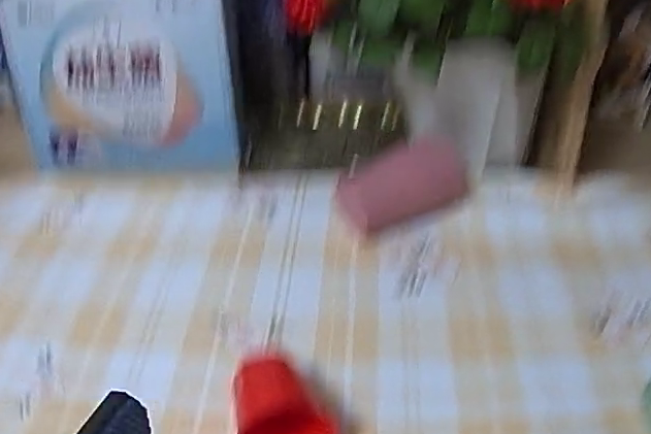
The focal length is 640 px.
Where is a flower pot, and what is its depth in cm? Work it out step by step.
Location: (484, 104)
Edge pixels: (408, 123), (542, 90)
Size in the image = √((542 - 408)² + (123 - 90)²) = 138 px
True size ≈ 13.9 cm
Distance from the camera = focal length × true size / size in the image = 640 × 13.9 / 138 = 64.5 cm
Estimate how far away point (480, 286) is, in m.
0.54
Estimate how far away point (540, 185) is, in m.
0.65
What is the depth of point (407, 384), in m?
0.46
